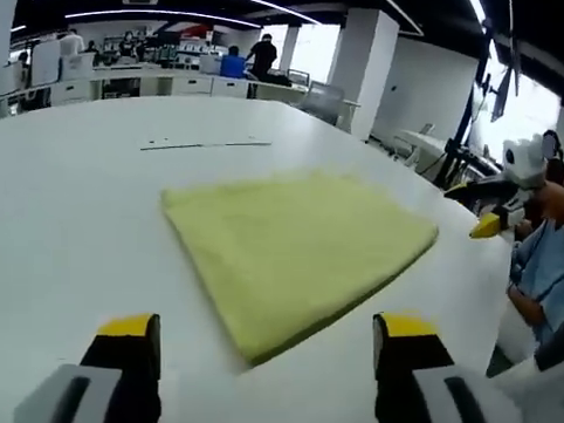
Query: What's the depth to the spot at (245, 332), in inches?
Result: It's 6.7 in away.
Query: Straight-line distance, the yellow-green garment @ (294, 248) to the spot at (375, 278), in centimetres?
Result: roughly 9.8 cm
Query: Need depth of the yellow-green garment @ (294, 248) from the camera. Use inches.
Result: I'd estimate 10.5 in.
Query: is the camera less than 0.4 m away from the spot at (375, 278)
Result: yes
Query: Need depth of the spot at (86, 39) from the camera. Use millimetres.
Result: 3507 mm.
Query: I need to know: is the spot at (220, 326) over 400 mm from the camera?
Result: no
